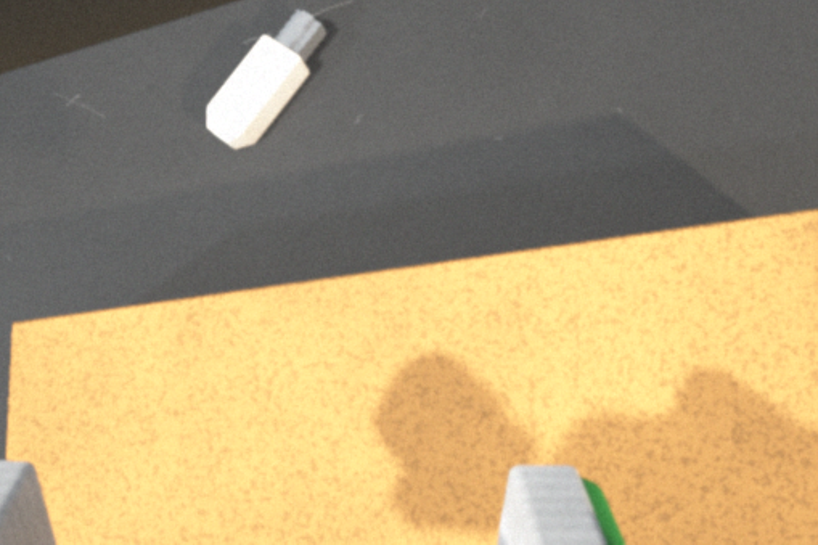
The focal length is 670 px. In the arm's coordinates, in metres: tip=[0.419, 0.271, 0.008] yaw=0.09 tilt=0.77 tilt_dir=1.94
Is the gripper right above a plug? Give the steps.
Plug: at (264, 82)
Going straight down, the gripper lands at: (388, 479)
Error right in the picture ≈ -0.049 m
Error up in the picture ≈ 0.131 m
Picture right, in the arm's axes = (cos(yaw), sin(yaw)) = (cos(0.09), sin(0.09)) = (0.996, 0.090)
Picture up, in the arm's axes = (-sin(yaw), cos(yaw)) = (-0.090, 0.996)
Move = error right × picture right + error up × picture up = -0.049 × (0.996, 0.090) + 0.131 × (-0.090, 0.996) = (-0.061, 0.126) m
New position = tip + move = (0.419, 0.271) + (-0.061, 0.126) = (0.358, 0.397) m
Length of the move = √((-0.061)² + 0.126²) = 0.140 m
Lined up (within 0.02 m)? 0.140 ≥ 0.02, so no
